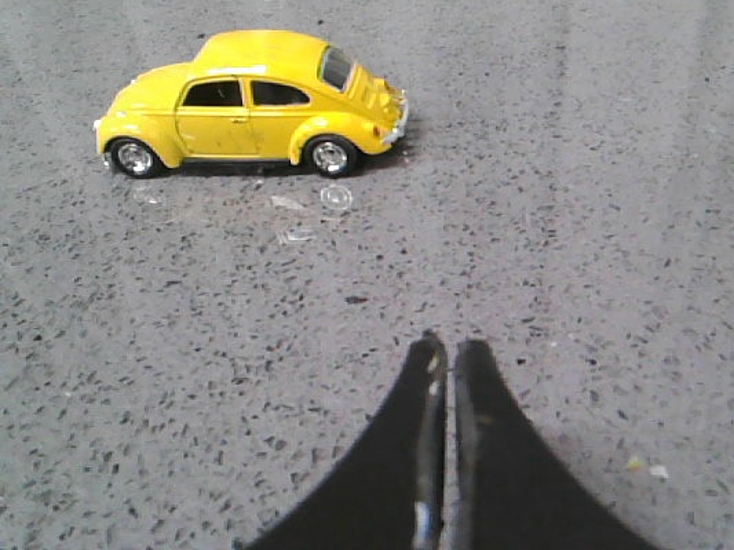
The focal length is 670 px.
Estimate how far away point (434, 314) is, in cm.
18.5
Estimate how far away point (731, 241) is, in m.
0.204
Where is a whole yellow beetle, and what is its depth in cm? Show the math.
Location: (254, 104)
Opposite edges: (110, 104), (408, 104)
Size in the image = 408 − 110 = 298 px
True size ≈ 10.6 cm
Distance from the camera = focal length × true size ÷ size in the image = 670 × 10.6 ÷ 298 = 23.8 cm
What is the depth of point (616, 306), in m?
0.185
